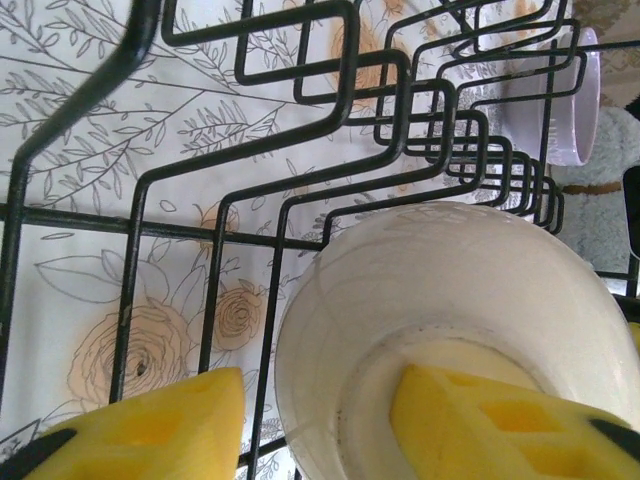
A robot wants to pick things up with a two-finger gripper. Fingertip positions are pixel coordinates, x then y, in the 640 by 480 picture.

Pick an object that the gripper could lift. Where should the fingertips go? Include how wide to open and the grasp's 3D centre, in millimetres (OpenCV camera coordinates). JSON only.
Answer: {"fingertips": [[287, 151], [332, 185]], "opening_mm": 21, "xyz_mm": [-4, -21, 116]}

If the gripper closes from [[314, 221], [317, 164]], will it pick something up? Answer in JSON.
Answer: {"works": true}

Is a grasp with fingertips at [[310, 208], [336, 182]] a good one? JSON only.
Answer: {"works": true}

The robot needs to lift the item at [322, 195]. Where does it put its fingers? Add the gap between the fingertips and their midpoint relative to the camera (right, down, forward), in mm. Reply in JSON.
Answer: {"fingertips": [[312, 165], [318, 224]], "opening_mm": 27, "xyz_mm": [-4, -21, 179]}

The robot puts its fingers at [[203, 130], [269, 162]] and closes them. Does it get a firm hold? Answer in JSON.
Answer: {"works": true}

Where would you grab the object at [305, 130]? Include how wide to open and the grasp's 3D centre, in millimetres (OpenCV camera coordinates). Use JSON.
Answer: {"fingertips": [[199, 140], [260, 182]], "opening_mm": 21, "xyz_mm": [-23, -20, 100]}

